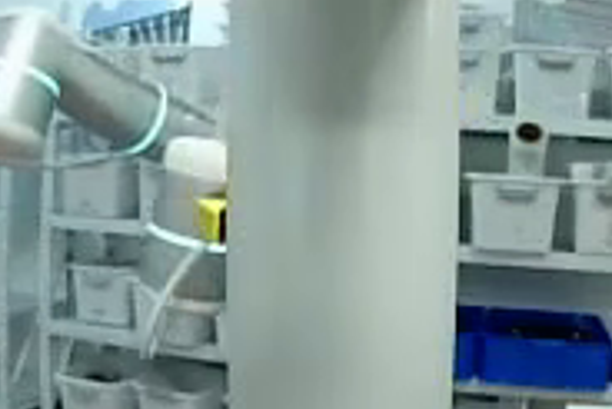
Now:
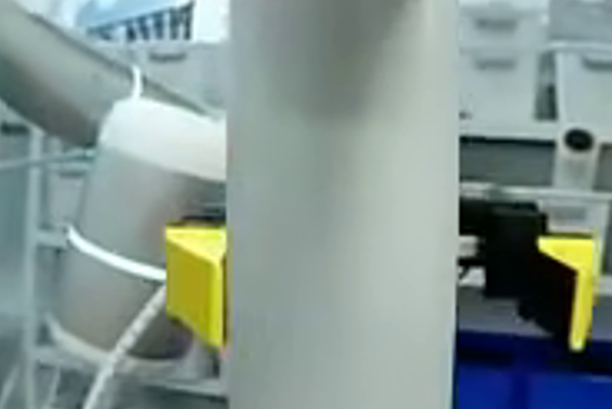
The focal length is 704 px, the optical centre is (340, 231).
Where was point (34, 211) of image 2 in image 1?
[48, 197]
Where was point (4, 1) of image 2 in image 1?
[67, 42]
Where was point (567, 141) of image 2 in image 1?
[518, 132]
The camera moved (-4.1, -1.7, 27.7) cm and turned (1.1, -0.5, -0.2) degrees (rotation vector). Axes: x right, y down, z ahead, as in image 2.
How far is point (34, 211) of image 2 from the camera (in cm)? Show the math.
In image 1: (48, 197)
Lens distortion: too large to triangulate
Estimated depth ≈ 232.3 cm
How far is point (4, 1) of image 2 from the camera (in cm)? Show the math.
In image 1: (67, 42)
Lens distortion: too large to triangulate
Estimated depth ≈ 55.4 cm
